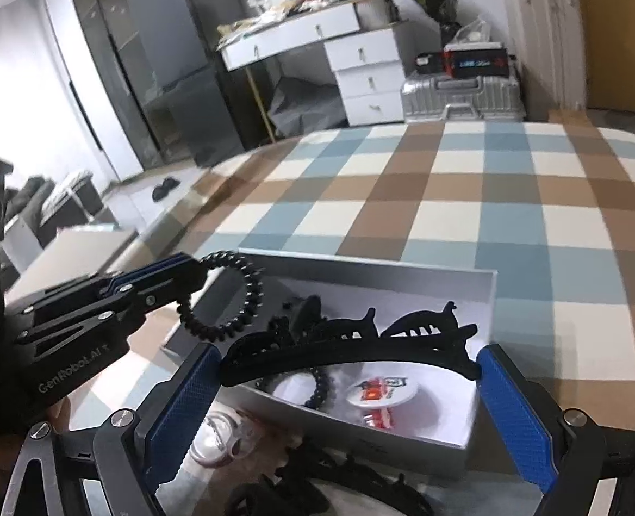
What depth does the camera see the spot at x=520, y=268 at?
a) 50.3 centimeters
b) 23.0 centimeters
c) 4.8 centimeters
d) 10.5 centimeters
b
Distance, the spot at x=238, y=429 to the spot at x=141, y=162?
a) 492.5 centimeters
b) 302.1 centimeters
b
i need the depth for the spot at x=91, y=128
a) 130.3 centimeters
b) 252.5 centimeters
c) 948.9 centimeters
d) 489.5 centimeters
b
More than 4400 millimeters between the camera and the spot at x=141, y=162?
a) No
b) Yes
a
